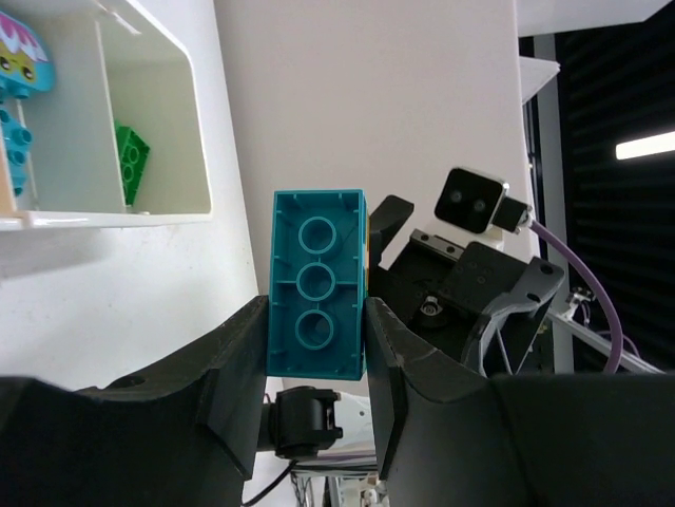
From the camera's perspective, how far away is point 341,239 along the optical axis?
146mm

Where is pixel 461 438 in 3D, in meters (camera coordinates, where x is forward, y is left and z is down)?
(0.048, -0.014, 0.021)

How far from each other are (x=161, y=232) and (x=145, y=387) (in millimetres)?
413

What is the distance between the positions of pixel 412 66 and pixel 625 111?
3.255m

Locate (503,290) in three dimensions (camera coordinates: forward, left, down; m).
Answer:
(0.253, -0.101, 0.019)

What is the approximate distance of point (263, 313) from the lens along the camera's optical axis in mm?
127

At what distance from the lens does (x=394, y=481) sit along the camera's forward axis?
0.077m

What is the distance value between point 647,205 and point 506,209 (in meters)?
3.601

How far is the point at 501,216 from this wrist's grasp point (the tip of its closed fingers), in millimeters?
197

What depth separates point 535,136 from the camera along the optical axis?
3872mm

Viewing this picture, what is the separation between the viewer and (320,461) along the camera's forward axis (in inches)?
32.73

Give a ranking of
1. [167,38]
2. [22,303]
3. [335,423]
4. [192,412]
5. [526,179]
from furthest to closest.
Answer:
[526,179]
[335,423]
[167,38]
[22,303]
[192,412]

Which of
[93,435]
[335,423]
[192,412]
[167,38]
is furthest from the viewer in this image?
[335,423]

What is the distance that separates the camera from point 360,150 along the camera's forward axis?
0.780 metres

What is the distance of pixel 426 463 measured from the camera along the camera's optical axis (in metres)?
0.061

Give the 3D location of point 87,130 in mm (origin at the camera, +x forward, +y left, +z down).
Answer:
(263, 163, -83)

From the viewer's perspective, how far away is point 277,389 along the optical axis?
32.67 inches

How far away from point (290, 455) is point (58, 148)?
423 millimetres

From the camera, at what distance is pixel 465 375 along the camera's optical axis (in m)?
0.078

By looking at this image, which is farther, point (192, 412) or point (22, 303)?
point (22, 303)

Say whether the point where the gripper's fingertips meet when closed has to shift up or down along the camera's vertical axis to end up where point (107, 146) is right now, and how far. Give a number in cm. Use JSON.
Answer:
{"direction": "up", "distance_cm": 8.9}

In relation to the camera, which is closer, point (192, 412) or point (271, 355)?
point (192, 412)

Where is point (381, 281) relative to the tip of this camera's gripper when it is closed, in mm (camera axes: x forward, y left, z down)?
(121, -33, -2)

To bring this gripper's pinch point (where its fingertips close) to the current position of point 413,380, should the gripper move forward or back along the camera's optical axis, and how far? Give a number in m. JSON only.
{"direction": "back", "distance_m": 0.076}

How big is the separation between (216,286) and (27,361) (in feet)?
1.072

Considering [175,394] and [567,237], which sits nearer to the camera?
[175,394]

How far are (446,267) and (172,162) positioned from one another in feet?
0.783
